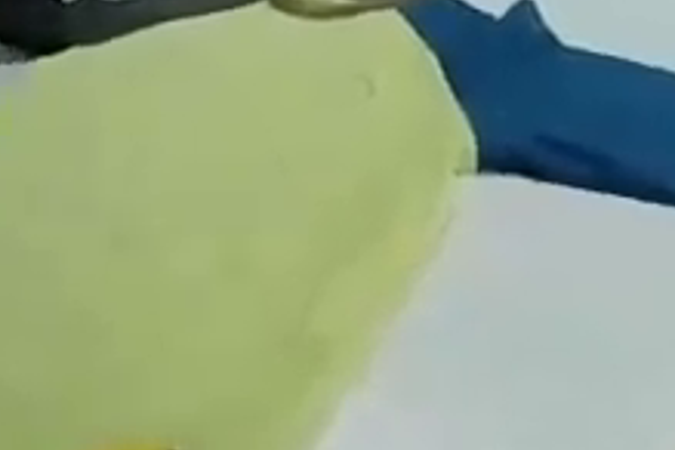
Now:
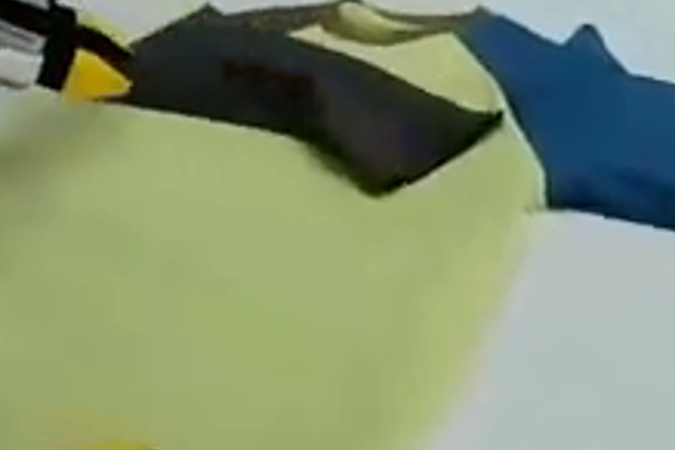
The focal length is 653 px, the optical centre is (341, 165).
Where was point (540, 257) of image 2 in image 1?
[471, 218]
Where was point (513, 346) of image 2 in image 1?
[443, 305]
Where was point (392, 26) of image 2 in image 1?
[337, 1]
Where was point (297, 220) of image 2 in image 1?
[238, 187]
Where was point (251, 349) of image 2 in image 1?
[192, 310]
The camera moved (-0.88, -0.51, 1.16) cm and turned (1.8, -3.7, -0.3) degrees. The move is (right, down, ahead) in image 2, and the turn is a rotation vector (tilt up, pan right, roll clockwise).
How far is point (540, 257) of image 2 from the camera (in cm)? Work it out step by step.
In image 1: (471, 218)
Lens distortion: too large to triangulate
Depth ≈ 26.5 cm
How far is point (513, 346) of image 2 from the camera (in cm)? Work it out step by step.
In image 1: (443, 305)
Lens distortion: too large to triangulate
Depth ≈ 22.9 cm
